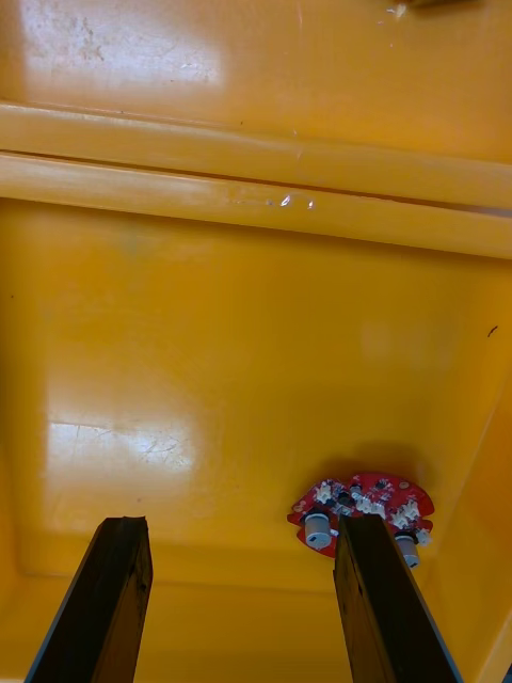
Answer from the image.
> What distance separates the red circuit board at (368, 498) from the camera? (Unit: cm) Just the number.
26
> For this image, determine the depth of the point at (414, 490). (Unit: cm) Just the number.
26
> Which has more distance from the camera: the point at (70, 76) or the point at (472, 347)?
point at (472, 347)
